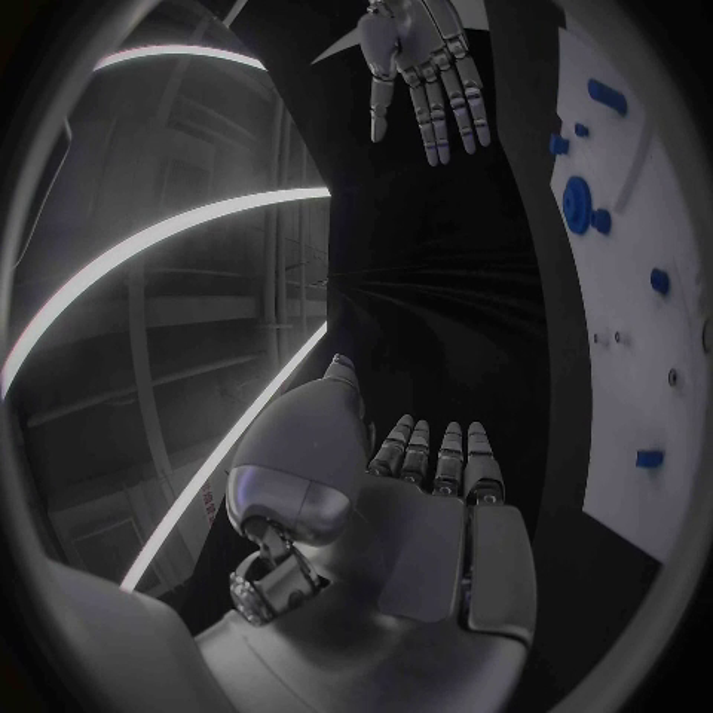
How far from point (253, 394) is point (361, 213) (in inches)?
75.13

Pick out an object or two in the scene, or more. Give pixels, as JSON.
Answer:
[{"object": "board", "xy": [630, 297]}]

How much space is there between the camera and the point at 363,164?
3.642ft

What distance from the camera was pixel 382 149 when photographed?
3.293ft

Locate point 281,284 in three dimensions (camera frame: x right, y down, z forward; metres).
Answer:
(-0.769, -0.574, 1.866)

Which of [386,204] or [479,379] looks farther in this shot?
[386,204]

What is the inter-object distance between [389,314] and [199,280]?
1806 millimetres

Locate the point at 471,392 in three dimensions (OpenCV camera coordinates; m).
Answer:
(0.441, 0.111, 0.735)

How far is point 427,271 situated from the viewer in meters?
0.995

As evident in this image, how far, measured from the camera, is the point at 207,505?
1.573 meters

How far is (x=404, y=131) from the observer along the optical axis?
2.851 ft

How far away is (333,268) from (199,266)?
4.498 ft

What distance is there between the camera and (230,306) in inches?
66.74

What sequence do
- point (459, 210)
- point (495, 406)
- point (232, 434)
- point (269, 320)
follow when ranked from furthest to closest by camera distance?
point (269, 320)
point (232, 434)
point (459, 210)
point (495, 406)

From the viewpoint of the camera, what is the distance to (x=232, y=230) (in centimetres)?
171.2

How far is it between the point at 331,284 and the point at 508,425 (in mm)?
1139

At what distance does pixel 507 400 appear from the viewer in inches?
25.77

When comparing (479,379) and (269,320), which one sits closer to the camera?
(479,379)
